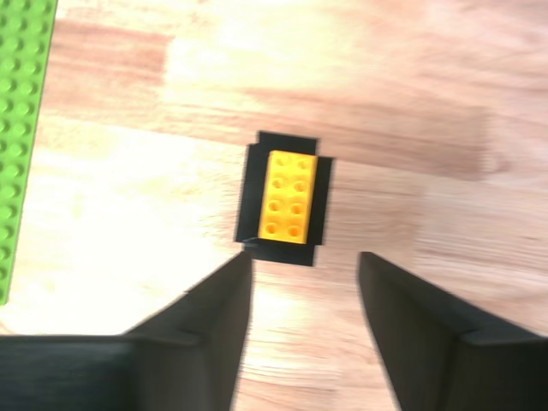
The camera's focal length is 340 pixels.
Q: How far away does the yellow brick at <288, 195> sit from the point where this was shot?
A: 9.9 in
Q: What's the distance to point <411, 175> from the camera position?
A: 10.8 in
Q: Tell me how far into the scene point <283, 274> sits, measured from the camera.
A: 10.6 in
